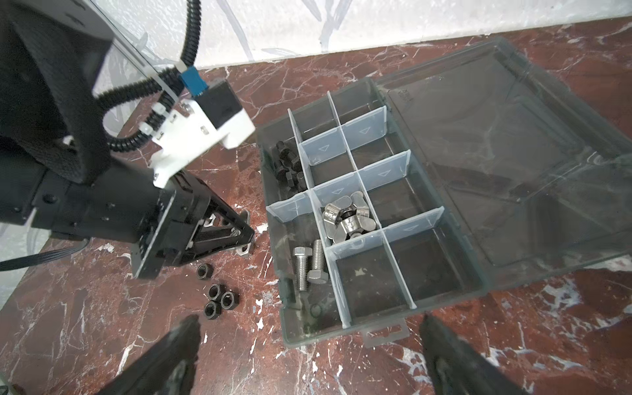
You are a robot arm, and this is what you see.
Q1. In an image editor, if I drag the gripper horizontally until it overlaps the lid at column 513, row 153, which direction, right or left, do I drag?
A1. Right.

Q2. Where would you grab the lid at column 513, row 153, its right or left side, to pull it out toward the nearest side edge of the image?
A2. Right.

